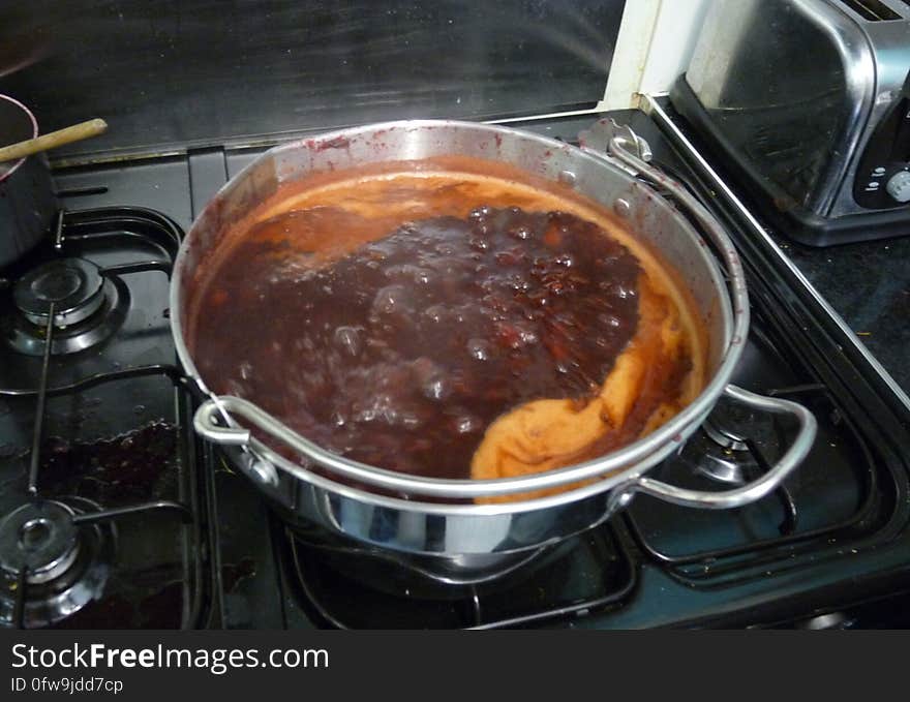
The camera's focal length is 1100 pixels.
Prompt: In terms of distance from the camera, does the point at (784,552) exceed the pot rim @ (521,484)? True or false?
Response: True.

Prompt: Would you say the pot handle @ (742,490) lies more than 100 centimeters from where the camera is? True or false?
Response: False.

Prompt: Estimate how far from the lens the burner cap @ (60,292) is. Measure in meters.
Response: 0.897 meters.

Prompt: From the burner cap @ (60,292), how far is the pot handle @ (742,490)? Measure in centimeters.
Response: 56.4 centimeters.

